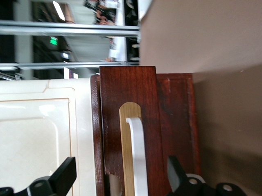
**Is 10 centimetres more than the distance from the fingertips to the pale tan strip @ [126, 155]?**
Yes

